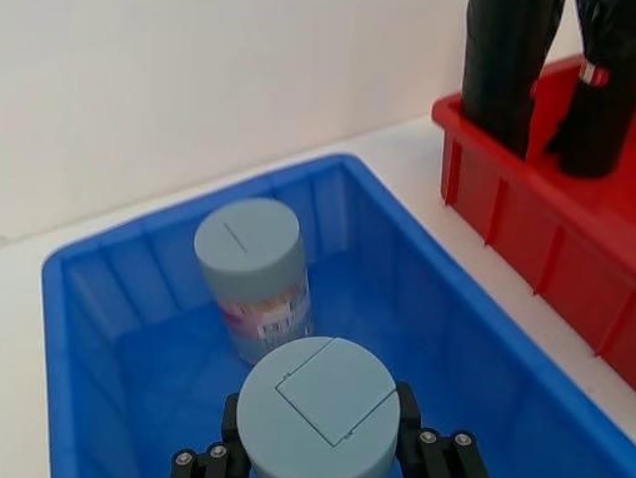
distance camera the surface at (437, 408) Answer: Approx. 9.3 in.
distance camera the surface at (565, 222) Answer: Approx. 9.3 in.
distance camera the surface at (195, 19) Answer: Approx. 12.6 in.
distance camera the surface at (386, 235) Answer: Approx. 10.1 in.
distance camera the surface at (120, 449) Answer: Approx. 8.2 in.
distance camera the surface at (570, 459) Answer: Approx. 6.7 in.
